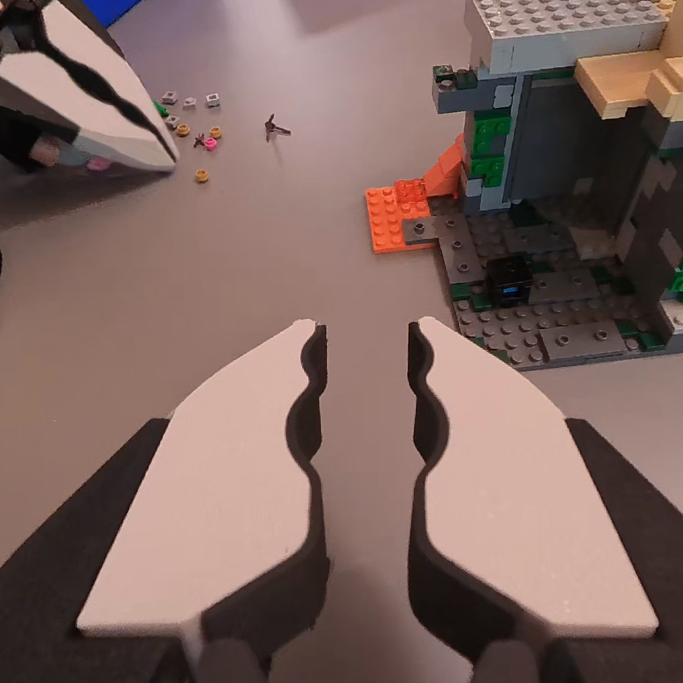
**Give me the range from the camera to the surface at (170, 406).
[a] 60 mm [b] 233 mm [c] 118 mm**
[b]

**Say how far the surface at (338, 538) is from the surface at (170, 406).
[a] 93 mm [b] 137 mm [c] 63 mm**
[a]

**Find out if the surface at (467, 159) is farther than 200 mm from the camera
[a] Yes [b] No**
[a]

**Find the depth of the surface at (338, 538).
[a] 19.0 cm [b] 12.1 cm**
[a]

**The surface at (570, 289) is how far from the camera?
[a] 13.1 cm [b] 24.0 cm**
[b]

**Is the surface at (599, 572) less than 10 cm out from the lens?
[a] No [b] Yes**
[b]

